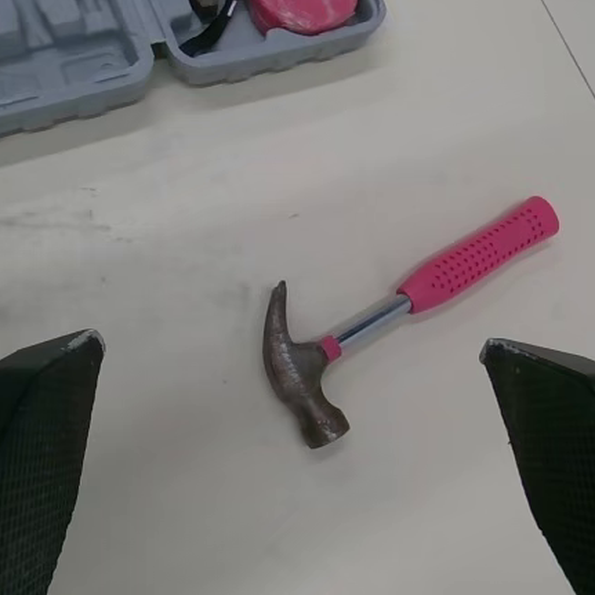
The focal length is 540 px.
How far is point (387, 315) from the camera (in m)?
0.264
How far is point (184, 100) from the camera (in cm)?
27.4
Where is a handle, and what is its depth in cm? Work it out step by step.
Position in the image: (456, 268)
Edges: (467, 237), (489, 272)
Apparent size = √((489 − 467)² + (272 − 237)²) = 41 px
Actual size ≈ 2.2 cm
Depth = focal length × actual size / apparent size = 540 × 2.2 / 41 = 29.0 cm
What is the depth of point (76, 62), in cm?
25.6
